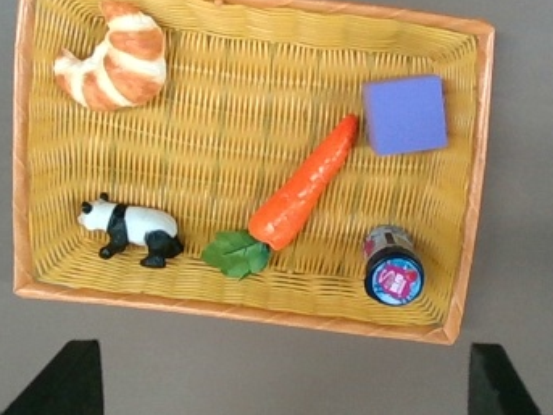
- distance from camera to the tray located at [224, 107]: 0.58 metres
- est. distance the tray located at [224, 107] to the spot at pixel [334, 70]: 0.11 metres
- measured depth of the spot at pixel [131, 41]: 0.52 metres
